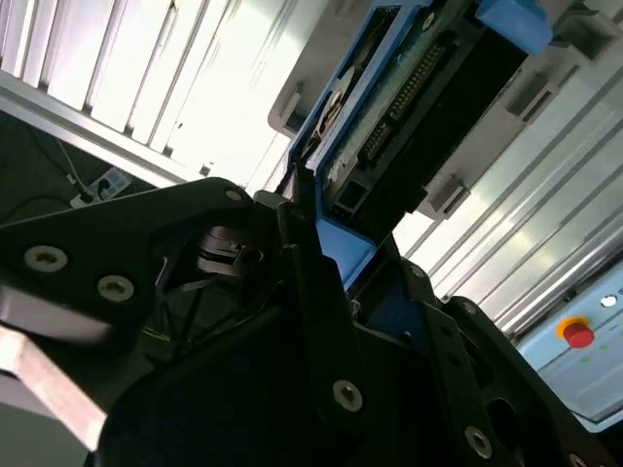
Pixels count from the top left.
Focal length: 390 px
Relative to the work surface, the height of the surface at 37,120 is 0.0 inches.
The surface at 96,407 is 12.9 inches above the work surface.
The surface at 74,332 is 12.6 inches above the work surface.
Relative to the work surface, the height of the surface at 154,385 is 12.8 inches.
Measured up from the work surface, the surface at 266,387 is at 12.6 inches.
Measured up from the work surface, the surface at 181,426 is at 13.0 inches.
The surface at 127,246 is 11.9 inches above the work surface.
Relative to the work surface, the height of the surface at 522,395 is 12.0 inches.
